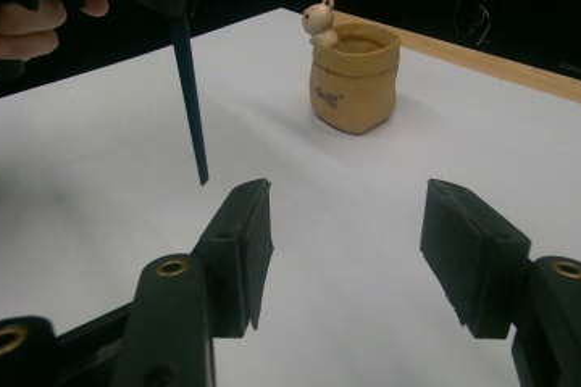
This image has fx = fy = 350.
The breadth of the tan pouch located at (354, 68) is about 2.9 inches.
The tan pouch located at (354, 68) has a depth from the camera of 11.1 inches.
